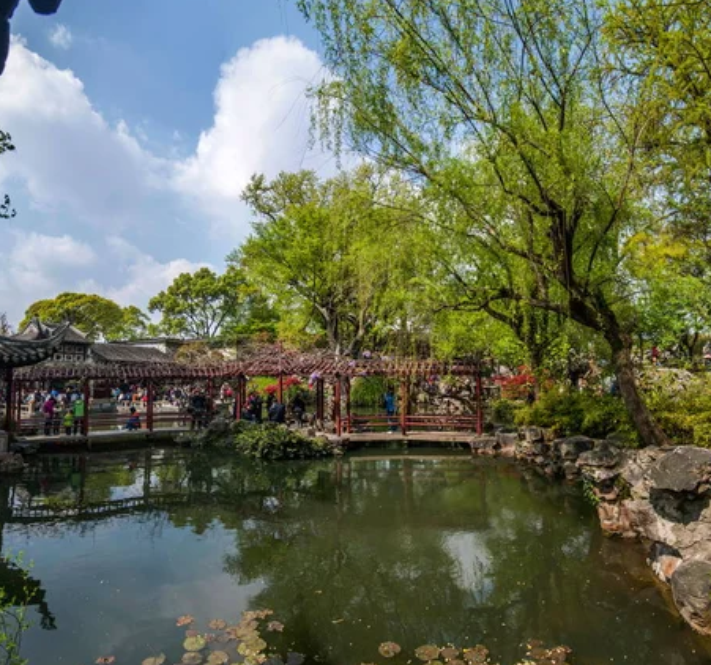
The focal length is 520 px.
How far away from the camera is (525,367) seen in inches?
619

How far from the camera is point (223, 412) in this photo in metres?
18.7

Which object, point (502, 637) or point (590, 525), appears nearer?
point (502, 637)

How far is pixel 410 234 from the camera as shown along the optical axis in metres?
9.81

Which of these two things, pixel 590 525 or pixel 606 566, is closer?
pixel 606 566

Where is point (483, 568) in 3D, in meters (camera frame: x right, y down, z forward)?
(1.59, 2.97, 6.56)

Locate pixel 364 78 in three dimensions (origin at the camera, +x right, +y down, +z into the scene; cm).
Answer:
(10, -324, 690)

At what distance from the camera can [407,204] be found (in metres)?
8.91

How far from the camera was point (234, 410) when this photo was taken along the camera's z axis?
18.8m

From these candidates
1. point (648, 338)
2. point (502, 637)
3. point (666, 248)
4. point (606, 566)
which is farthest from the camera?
point (648, 338)

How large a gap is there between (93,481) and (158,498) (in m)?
2.41

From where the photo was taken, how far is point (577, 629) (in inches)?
197

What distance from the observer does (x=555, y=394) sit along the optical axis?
13.2 metres

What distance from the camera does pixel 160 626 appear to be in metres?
4.80

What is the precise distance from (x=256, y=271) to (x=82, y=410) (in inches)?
319

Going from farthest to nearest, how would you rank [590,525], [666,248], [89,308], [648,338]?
[89,308] > [648,338] > [666,248] > [590,525]

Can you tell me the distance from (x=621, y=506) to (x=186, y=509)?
704 centimetres

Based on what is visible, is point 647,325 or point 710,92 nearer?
point 710,92

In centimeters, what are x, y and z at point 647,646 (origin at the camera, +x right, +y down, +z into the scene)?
(256, 278, 467)

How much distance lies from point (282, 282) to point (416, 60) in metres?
13.3

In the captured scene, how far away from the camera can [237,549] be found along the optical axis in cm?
705

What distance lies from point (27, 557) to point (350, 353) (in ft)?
43.6

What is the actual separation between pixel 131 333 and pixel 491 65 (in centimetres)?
3563
